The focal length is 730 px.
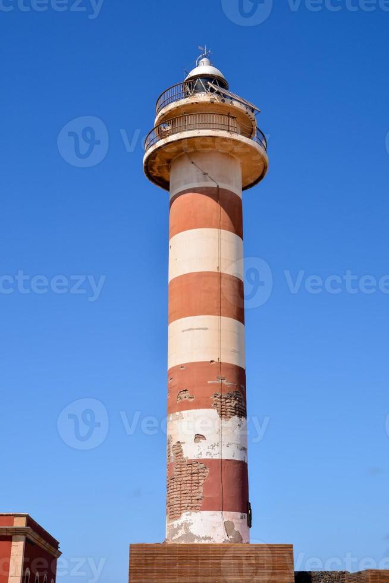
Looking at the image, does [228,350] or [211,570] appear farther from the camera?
[228,350]

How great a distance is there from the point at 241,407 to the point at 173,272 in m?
4.89

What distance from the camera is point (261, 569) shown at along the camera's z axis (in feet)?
63.0

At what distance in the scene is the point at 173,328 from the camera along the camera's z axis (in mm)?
23109

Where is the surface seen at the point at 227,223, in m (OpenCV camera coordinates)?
(1.07, -2.20, 23.89)

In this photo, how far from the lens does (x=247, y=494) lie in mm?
21500

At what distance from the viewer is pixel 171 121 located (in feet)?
83.9

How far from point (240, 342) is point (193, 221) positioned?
422 cm

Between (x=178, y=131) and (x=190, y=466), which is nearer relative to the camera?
(x=190, y=466)

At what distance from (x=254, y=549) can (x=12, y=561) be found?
345 inches

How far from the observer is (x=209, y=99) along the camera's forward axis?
25.1 metres

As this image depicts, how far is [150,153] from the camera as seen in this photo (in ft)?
82.9

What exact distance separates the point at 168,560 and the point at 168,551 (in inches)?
8.7

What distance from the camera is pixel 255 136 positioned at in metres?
25.6

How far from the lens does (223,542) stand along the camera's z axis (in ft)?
66.7

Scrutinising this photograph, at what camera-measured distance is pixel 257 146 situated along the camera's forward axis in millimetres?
25047

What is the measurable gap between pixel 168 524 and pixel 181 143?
1211cm

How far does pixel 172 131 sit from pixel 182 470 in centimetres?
1141

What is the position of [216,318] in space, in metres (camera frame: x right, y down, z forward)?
(0.67, 0.83, 22.62)

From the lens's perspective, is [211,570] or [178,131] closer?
[211,570]

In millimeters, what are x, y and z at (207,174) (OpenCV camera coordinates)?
(423, -3883, 24266)
